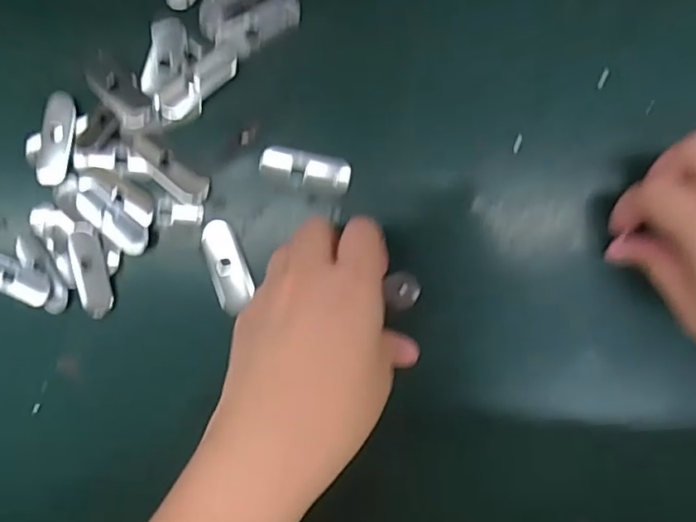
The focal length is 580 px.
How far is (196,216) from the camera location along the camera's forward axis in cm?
32.5

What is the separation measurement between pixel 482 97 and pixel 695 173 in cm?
12.2

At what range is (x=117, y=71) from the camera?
322 mm

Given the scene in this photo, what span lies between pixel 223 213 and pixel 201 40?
9.7 cm

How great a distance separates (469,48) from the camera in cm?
32.5

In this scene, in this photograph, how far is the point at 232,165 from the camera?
322mm

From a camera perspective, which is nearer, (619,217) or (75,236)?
(619,217)

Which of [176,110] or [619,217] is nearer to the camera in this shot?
[619,217]

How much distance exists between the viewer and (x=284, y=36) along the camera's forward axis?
319mm

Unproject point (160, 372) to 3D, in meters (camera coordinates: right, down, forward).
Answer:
(-0.108, 0.064, 0.329)

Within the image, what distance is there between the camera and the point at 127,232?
32.4 centimetres

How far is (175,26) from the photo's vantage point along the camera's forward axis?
0.32 metres

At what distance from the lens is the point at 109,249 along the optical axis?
12.93 inches

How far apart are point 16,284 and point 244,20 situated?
8.04 inches

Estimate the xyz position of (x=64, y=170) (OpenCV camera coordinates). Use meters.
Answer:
(-0.167, -0.053, 0.334)

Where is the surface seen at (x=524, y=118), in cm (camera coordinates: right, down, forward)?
(9.8, -7.9, 32.4)

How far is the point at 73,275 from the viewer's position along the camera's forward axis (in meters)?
0.33

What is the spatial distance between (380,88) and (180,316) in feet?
0.57

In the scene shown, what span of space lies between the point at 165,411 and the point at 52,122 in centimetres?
18.0
